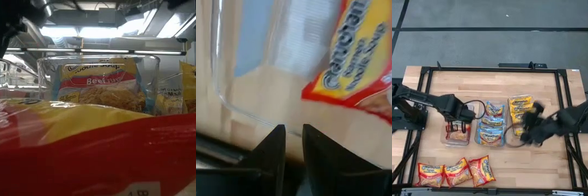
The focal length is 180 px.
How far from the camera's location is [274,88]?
0.272 meters

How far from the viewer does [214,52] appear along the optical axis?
0.266 metres

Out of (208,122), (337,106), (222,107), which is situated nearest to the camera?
(337,106)

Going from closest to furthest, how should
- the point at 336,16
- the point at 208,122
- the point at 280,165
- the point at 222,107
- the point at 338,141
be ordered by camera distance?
1. the point at 280,165
2. the point at 336,16
3. the point at 338,141
4. the point at 222,107
5. the point at 208,122

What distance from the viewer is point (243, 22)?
235mm

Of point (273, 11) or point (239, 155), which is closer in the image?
point (273, 11)

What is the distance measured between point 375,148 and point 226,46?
267mm

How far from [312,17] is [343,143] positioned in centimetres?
18.8

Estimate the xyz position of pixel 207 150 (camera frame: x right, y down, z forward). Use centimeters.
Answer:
(-18.0, 11.0, 36.2)

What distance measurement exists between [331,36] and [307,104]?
0.329 ft

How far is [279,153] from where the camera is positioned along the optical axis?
6.9 centimetres

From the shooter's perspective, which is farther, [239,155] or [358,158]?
[239,155]

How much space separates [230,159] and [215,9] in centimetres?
27.1

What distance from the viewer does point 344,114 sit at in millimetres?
265

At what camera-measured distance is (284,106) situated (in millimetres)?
283

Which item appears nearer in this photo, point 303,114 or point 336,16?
point 336,16

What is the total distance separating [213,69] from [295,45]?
14.2 cm

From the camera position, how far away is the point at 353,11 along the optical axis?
0.160 m

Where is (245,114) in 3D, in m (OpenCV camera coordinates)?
(-0.084, 0.028, 0.310)

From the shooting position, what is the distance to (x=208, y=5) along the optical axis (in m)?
0.234

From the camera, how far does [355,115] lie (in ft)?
0.859

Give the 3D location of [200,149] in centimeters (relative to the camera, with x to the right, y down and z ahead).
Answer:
(-19.8, 11.0, 36.7)

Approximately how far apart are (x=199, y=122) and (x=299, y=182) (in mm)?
225
